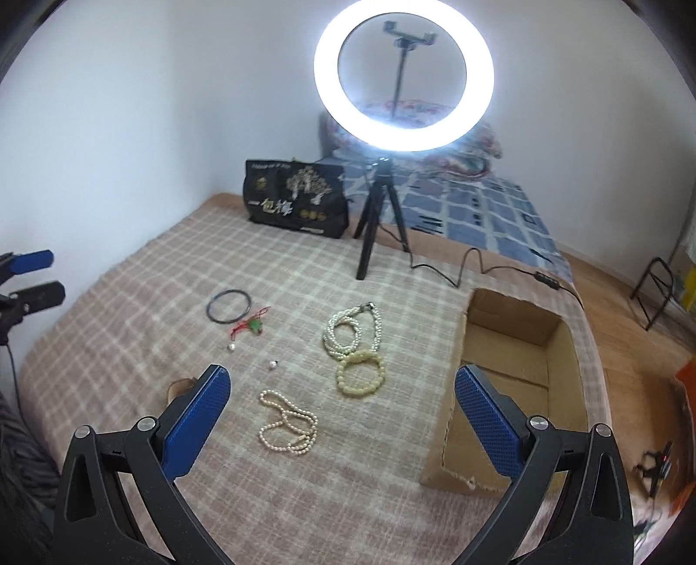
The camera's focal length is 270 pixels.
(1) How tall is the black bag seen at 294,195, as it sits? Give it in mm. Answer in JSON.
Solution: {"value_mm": 131}
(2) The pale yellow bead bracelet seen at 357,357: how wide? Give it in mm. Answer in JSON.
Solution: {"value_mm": 58}
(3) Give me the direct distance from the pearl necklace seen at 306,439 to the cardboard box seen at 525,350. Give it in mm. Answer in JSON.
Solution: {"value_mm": 324}
